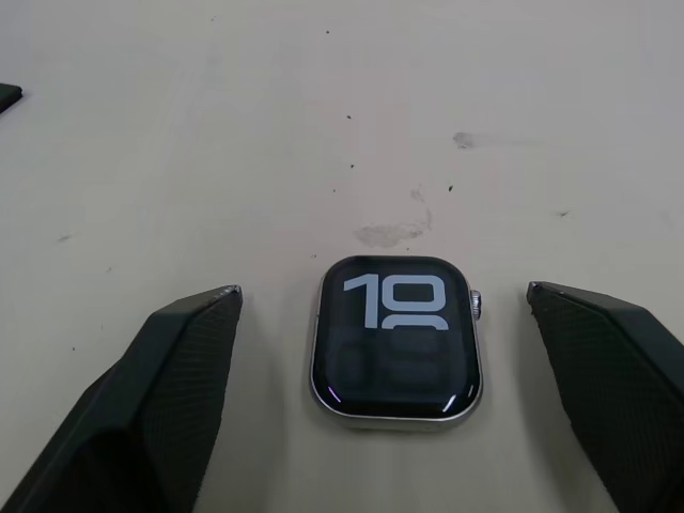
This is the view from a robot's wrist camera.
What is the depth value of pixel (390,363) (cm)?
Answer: 8.8 cm.
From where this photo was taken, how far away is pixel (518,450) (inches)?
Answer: 3.3 in.
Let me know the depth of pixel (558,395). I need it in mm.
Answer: 91 mm.
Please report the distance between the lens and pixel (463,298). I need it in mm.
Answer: 98 mm.
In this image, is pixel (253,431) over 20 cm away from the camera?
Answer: No.
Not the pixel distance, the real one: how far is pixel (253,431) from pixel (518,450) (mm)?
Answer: 54 mm.
